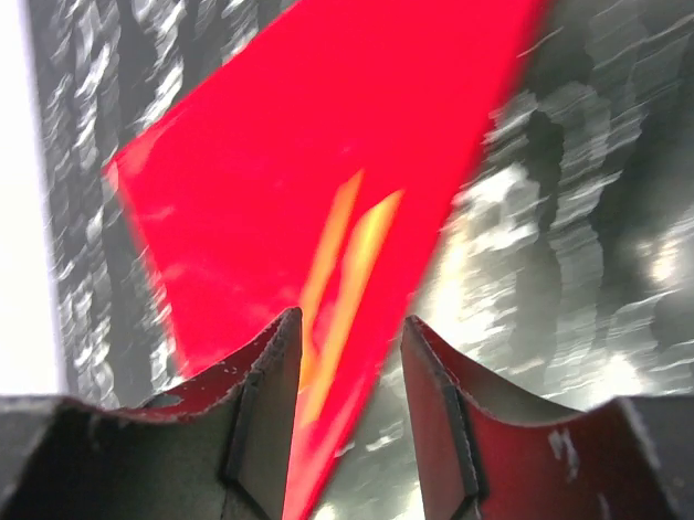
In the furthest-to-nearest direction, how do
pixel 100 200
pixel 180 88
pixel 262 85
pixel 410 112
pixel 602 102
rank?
pixel 100 200 → pixel 180 88 → pixel 262 85 → pixel 410 112 → pixel 602 102

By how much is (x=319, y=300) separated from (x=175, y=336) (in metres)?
0.187

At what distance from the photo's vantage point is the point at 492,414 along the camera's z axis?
6.4 centimetres

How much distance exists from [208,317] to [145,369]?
0.445 feet

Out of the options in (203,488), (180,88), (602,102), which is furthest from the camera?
(180,88)

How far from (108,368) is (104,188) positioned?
0.211 meters

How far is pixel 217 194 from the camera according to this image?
351 millimetres

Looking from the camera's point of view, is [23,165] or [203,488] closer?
[203,488]

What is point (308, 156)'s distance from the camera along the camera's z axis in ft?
0.968

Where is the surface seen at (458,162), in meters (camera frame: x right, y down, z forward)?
(0.061, -0.053, 0.237)

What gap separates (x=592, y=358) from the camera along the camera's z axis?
0.729 feet

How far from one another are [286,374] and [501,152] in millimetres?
172

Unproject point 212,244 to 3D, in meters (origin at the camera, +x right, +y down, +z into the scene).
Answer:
(-0.112, -0.013, 0.364)

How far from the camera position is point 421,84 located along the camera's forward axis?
9.57 inches

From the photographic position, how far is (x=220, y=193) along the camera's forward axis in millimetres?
349

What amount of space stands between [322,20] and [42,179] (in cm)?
41.9

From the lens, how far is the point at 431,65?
238 mm

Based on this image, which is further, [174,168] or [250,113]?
[174,168]

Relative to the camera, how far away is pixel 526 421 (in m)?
0.061

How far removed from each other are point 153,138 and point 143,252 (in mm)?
110

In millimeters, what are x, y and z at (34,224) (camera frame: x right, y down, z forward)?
(-390, -44, 540)

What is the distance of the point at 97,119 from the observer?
428mm

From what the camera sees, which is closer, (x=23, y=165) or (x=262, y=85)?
(x=262, y=85)
